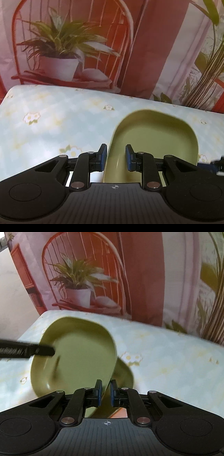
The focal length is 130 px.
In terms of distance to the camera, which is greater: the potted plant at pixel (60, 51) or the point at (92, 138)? The potted plant at pixel (60, 51).
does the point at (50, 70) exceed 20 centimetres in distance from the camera Yep.
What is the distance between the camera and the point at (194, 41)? 27.7 centimetres.
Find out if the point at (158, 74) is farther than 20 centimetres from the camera Yep.
